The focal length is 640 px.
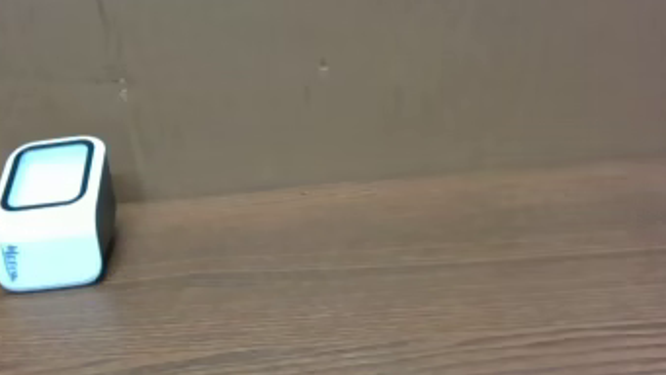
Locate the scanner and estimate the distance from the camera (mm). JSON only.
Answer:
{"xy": [49, 215], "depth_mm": 472}

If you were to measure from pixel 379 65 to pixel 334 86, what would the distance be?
4.5cm

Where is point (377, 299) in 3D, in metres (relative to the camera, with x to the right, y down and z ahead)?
(0.030, 0.079, 0.450)

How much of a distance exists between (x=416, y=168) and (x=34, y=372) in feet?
1.31

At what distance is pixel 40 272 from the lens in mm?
476

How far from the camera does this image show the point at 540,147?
0.64 metres

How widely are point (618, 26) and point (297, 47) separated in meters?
0.28

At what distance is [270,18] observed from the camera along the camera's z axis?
576 millimetres

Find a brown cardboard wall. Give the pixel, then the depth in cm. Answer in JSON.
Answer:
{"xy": [409, 4], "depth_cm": 57.9}

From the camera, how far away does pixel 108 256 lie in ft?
1.75

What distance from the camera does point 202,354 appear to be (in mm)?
402

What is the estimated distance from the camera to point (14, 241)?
18.24 inches

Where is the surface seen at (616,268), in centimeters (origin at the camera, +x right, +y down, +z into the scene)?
(19.5, 5.7, 46.8)

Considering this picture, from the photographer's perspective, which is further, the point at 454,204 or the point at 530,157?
the point at 530,157

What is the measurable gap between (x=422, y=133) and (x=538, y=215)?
0.14m

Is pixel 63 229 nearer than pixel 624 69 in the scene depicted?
Yes

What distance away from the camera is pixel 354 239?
1.742 ft

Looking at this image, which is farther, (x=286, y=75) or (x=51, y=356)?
(x=286, y=75)

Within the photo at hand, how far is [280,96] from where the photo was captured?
60.5 centimetres
